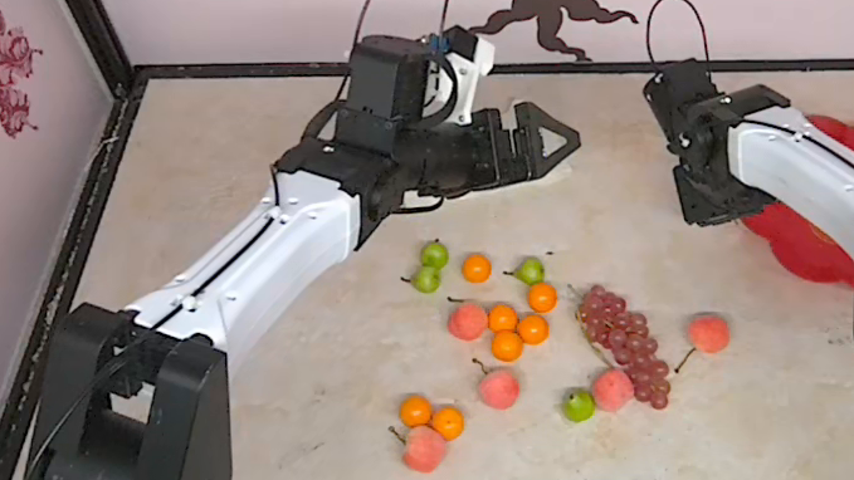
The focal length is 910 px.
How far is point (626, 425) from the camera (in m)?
0.923
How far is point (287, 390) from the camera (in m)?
0.942
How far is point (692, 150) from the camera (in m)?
0.803
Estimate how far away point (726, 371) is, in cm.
96.0
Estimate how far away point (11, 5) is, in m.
0.988
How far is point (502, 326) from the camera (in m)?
0.971
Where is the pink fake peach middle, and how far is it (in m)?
(498, 388), 0.906 m
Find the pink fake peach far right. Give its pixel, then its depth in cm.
(707, 333), 94.5 cm
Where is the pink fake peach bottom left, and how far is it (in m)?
(424, 450), 0.867 m
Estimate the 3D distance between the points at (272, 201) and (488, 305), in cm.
41.8
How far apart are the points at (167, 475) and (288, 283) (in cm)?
14.2
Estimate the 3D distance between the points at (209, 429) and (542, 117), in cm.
39.9
